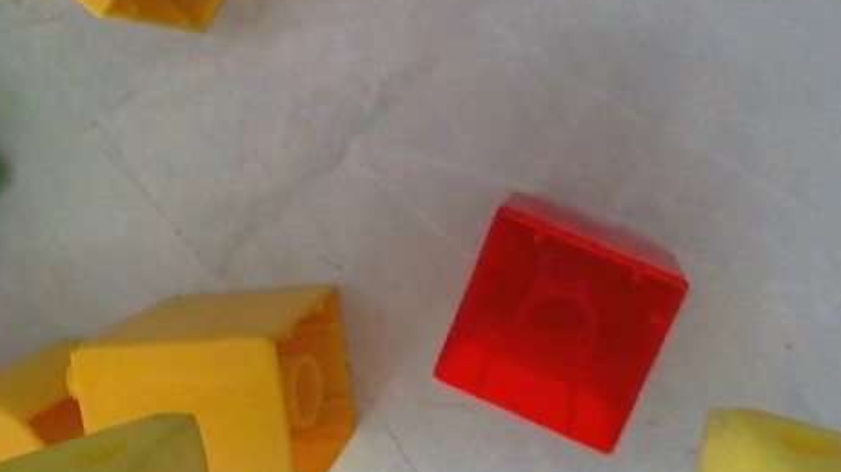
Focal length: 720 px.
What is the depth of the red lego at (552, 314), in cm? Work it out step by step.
Physical size ≈ 3.1 cm
Endpoints: (473, 280), (654, 359)
Apparent size = √((654 − 473)² + (359 − 280)²) = 197 px
Depth = focal length × physical size ÷ apparent size = 720 × 3.1 ÷ 197 = 11.3 cm
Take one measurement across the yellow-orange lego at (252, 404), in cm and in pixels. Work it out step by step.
Physical size ≈ 4.8 cm
Endpoints: (84, 418), (351, 397)
Apparent size = √((351 − 84)² + (418 − 397)²) = 268 px
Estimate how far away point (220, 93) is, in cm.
14.4
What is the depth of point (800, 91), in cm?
12.3
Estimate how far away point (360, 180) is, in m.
0.141
